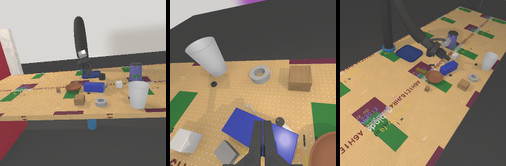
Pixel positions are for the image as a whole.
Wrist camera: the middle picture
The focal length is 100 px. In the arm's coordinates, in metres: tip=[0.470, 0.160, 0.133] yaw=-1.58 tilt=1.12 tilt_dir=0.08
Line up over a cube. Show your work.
Cube: at (185, 141)
Where the gripper would land if lowered straight down: (269, 136)
Error right in the picture ~ -0.156 m
Error up in the picture ~ 0.000 m
Picture right, in the arm's axes = (cos(yaw), sin(yaw)) = (cos(-1.58), sin(-1.58)) = (-0.009, -1.000)
Picture up, in the arm's axes = (-sin(yaw), cos(yaw)) = (1.000, -0.009)
Move = error right * picture right + error up * picture up = -0.156 * (-0.009, -1.000) + 0.000 * (1.000, -0.009) = (0.001, 0.156) m
Target = tip + move = (0.470, 0.160) + (0.001, 0.156) = (0.471, 0.316) m
Distance to move = sqrt(0.001**2 + 0.156**2) = 0.156 m
Already lined up (within 0.02 m)? 0.156 >= 0.02, so no
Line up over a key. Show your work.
Key: at (282, 124)
Where the gripper would land if lowered straight down: (269, 136)
Error right in the picture ~ 0.020 m
Error up in the picture ~ 0.028 m
Picture right, in the arm's axes = (cos(yaw), sin(yaw)) = (cos(-1.58), sin(-1.58)) = (-0.009, -1.000)
Picture up, in the arm's axes = (-sin(yaw), cos(yaw)) = (1.000, -0.009)
Move = error right * picture right + error up * picture up = 0.020 * (-0.009, -1.000) + 0.028 * (1.000, -0.009) = (0.028, -0.020) m
Target = tip + move = (0.470, 0.160) + (0.028, -0.020) = (0.498, 0.140) m
Distance to move = sqrt(0.028**2 + (-0.020)**2) = 0.034 m
Already lined up (within 0.02 m)? 0.034 >= 0.02, so no
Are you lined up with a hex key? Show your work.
Hex key: at (252, 110)
Where the gripper would land if lowered straight down: (269, 136)
Error right in the picture ~ -0.043 m
Error up in the picture ~ 0.063 m
Picture right, in the arm's axes = (cos(yaw), sin(yaw)) = (cos(-1.58), sin(-1.58)) = (-0.009, -1.000)
Picture up, in the arm's axes = (-sin(yaw), cos(yaw)) = (1.000, -0.009)
Move = error right * picture right + error up * picture up = -0.043 * (-0.009, -1.000) + 0.063 * (1.000, -0.009) = (0.063, 0.042) m
Target = tip + move = (0.470, 0.160) + (0.063, 0.042) = (0.533, 0.202) m
Distance to move = sqrt(0.063**2 + 0.042**2) = 0.076 m
Lined up (within 0.02 m)? 0.076 >= 0.02, so no
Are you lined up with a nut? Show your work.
Nut: at (213, 84)
Where the gripper would land if lowered straight down: (269, 136)
Error right in the picture ~ -0.168 m
Error up in the picture ~ 0.152 m
Picture right, in the arm's axes = (cos(yaw), sin(yaw)) = (cos(-1.58), sin(-1.58)) = (-0.009, -1.000)
Picture up, in the arm's axes = (-sin(yaw), cos(yaw)) = (1.000, -0.009)
Move = error right * picture right + error up * picture up = -0.168 * (-0.009, -1.000) + 0.152 * (1.000, -0.009) = (0.154, 0.167) m
Target = tip + move = (0.470, 0.160) + (0.154, 0.167) = (0.624, 0.327) m
Distance to move = sqrt(0.154**2 + 0.167**2) = 0.227 m
Lined up (within 0.02 m)? 0.227 >= 0.02, so no
